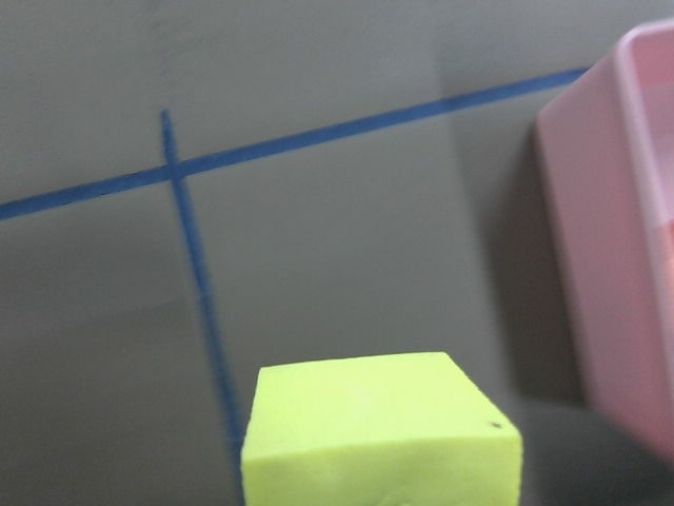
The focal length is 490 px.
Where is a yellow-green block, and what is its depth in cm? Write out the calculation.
Pixel: (390, 429)
Endpoints: (248, 429), (515, 429)
Size in the image = 515 - 248 = 267 px
True size ~ 6.2 cm
Depth = focal length * true size / size in the image = 490 * 6.2 / 267 = 11.4 cm
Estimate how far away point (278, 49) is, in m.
0.359
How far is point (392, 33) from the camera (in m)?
0.371
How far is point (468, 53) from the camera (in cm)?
37.8
